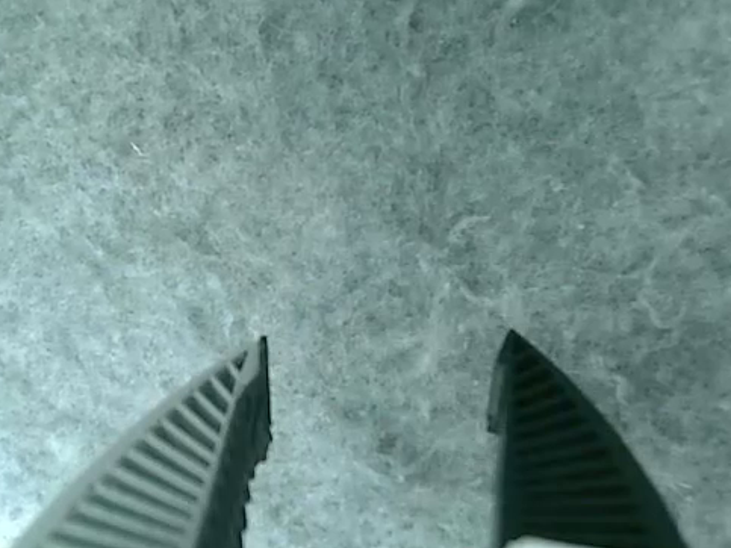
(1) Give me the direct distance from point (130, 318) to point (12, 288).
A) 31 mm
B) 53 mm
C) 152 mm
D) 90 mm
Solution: A) 31 mm
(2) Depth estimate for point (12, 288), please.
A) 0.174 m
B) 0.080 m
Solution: A) 0.174 m
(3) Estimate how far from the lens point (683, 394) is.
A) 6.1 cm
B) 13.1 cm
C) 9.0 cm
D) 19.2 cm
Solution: D) 19.2 cm
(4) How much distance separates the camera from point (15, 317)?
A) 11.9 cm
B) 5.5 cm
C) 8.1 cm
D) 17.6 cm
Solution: D) 17.6 cm
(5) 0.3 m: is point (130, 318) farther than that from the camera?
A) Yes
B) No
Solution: B) No
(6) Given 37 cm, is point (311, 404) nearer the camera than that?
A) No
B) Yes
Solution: B) Yes
